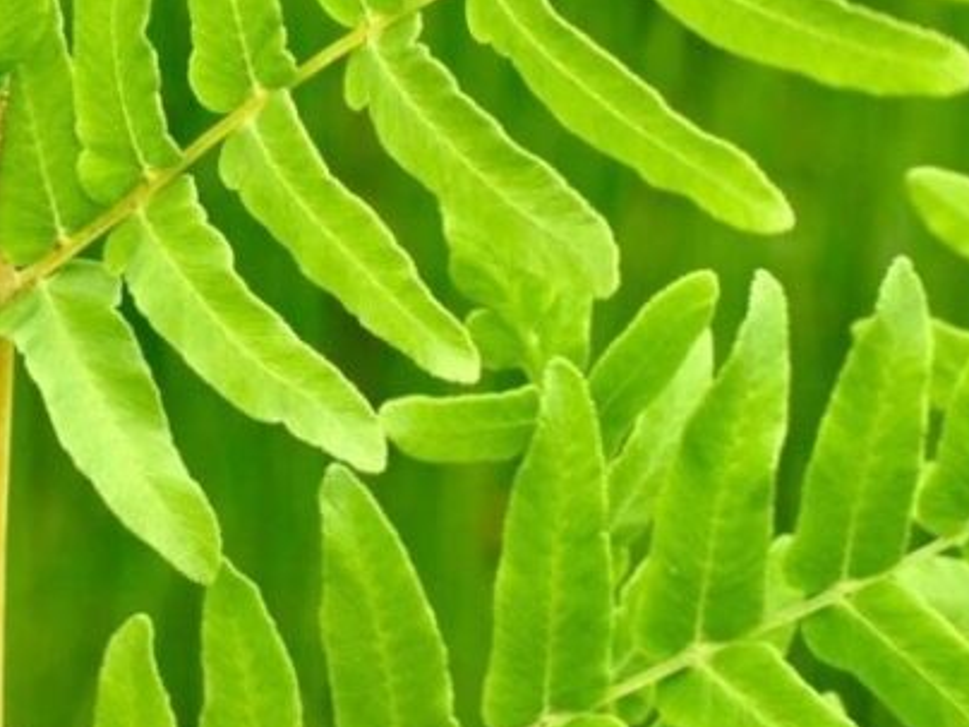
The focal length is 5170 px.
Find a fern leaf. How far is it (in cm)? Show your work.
Location: (552, 565)
Opposite edges: (538, 718), (572, 370)
Size in pixels = √((572 − 538)² + (718 − 370)²) = 350 px
True size ≈ 4.4 cm
Distance from the camera = focal length × true size / size in pixels = 5170 × 4.4 / 350 = 65.0 cm
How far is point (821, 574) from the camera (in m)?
0.654
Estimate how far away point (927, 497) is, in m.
0.655
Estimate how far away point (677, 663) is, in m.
0.653
